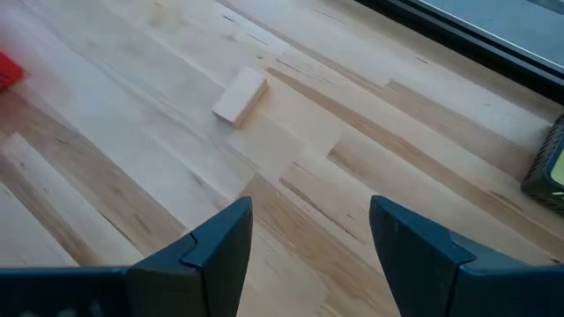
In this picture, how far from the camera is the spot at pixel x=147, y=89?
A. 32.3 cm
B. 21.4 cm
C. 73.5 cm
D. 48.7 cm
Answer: A
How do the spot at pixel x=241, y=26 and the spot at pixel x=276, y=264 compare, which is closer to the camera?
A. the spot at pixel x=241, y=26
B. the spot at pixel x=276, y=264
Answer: B
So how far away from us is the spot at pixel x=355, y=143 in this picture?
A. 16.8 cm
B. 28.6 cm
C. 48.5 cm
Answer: B
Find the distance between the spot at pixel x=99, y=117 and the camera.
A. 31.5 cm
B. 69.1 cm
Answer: A
